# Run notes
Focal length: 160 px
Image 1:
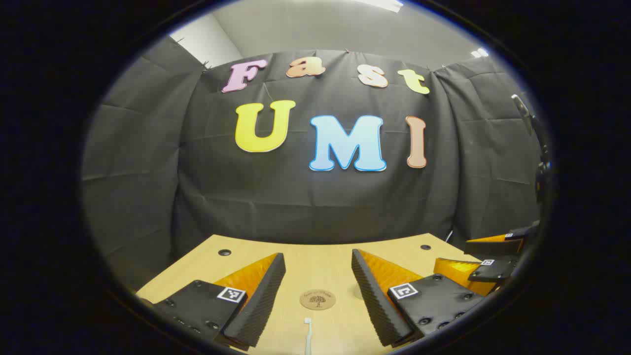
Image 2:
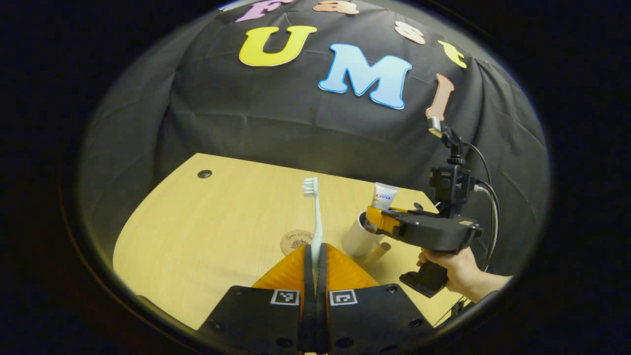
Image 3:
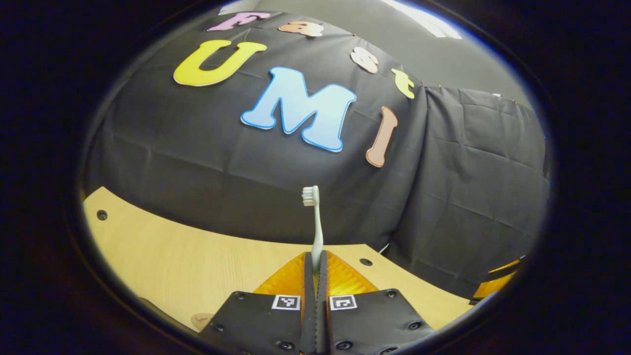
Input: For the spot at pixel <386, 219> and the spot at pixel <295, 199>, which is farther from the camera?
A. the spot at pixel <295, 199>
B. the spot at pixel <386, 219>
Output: B.
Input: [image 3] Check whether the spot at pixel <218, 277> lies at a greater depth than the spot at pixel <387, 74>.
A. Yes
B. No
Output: B.
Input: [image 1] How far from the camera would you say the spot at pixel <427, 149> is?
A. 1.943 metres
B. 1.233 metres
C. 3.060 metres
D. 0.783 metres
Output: D.
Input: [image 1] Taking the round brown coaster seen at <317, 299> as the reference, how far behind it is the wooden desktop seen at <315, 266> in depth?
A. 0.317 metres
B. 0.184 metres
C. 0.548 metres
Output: B.
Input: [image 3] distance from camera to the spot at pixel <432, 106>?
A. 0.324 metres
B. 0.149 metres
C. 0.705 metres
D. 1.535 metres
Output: C.
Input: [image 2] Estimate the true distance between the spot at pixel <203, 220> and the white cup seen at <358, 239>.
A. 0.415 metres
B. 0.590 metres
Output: A.
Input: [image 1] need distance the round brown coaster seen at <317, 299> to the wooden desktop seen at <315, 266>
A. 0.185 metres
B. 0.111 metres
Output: A.
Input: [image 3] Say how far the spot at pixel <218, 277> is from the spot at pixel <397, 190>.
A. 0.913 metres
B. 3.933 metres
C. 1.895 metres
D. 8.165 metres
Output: A.
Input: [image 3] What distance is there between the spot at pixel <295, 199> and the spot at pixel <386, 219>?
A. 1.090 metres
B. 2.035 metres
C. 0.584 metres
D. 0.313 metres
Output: C.
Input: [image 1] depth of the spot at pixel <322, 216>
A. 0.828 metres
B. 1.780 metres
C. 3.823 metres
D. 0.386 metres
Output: A.
